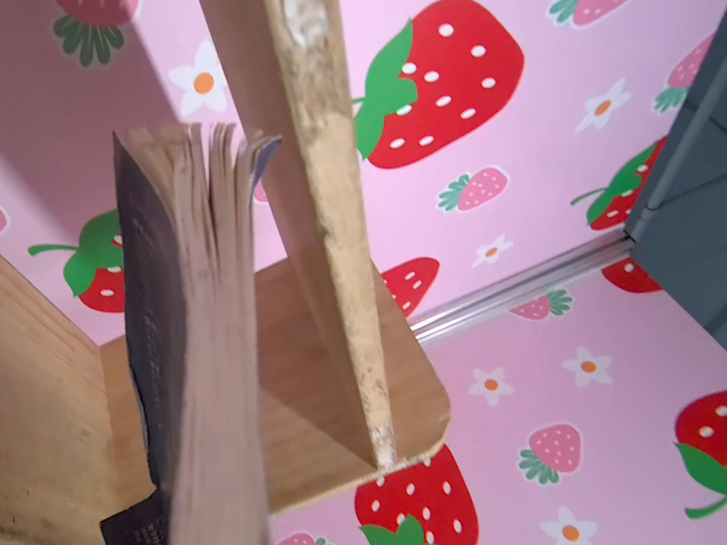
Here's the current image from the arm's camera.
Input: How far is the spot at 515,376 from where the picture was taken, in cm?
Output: Roughly 86.9 centimetres
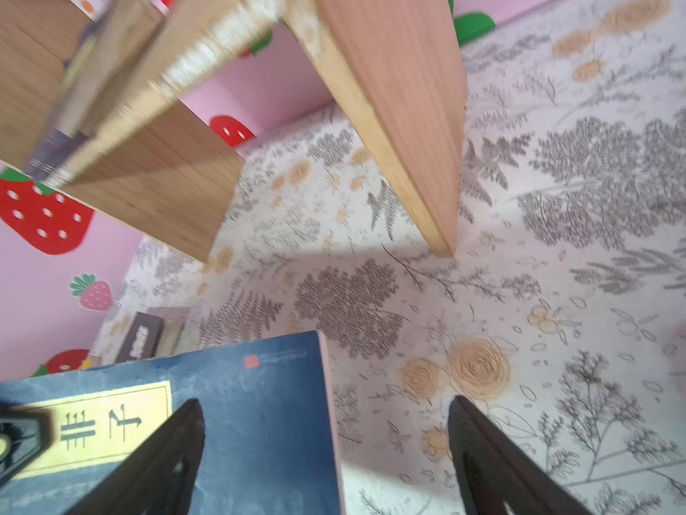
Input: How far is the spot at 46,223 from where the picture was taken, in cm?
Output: Roughly 57.1 centimetres
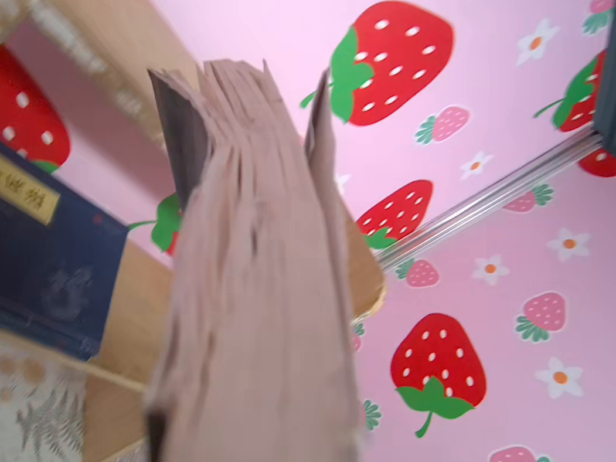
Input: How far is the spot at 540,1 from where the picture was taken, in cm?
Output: Roughly 61.9 centimetres
